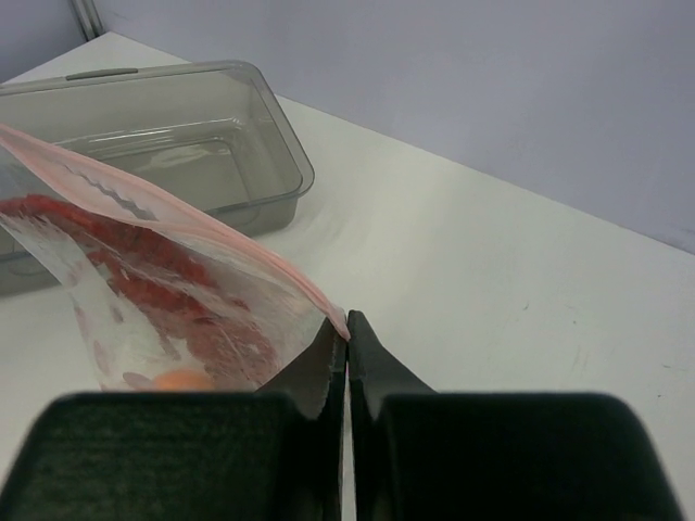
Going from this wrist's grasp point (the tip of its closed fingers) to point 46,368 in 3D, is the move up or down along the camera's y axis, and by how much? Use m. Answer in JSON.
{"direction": "down", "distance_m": 0.084}

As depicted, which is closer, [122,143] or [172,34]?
[122,143]

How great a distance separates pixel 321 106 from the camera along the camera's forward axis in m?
0.732

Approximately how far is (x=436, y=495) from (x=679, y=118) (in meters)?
0.648

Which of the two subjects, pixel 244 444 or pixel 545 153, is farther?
pixel 545 153

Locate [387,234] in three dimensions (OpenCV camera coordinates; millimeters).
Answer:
(48, -41, 580)

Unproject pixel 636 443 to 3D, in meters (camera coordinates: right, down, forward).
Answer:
(0.022, 0.014, 0.032)

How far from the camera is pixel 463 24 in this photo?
54.0 centimetres

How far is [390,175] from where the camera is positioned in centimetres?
65.6

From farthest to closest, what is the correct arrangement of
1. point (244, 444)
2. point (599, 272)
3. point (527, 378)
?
point (599, 272)
point (527, 378)
point (244, 444)

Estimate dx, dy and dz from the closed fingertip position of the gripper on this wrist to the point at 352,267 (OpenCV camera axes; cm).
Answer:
(0.3, -1.6, 39.2)

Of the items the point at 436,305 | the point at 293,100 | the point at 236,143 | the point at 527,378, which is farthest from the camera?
the point at 293,100

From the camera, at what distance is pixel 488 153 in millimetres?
654

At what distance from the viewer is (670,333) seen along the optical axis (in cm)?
52.9

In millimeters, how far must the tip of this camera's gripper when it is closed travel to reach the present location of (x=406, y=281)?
394

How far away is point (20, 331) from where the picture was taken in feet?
1.448

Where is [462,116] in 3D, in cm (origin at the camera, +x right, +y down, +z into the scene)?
(16.4, -22.1, 63.0)

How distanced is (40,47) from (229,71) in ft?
1.333

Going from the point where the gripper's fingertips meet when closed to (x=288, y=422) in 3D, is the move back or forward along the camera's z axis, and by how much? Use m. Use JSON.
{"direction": "back", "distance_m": 0.111}

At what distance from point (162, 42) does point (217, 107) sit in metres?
0.256

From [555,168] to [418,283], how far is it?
0.936 feet

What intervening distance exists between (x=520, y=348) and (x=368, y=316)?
182 millimetres

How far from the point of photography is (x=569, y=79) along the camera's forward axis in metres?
0.531

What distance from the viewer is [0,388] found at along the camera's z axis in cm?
40.6

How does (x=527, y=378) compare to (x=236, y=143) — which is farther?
(x=236, y=143)

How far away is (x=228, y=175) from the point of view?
617mm

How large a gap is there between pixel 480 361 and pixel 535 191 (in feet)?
1.062
